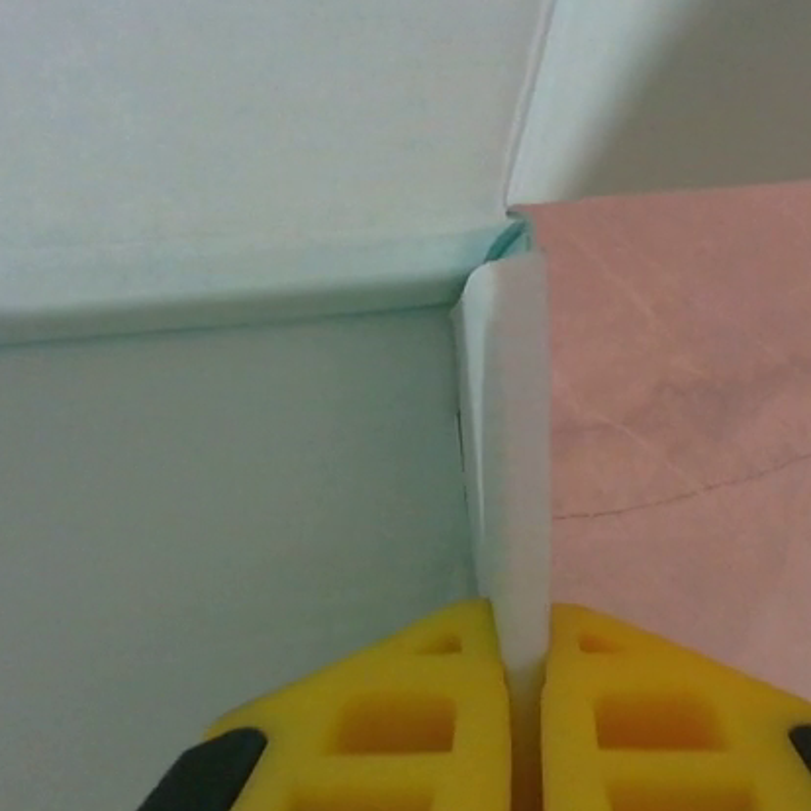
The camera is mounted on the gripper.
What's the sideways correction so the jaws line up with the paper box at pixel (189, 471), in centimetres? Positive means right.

-4

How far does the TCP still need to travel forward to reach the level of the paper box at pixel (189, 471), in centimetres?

1

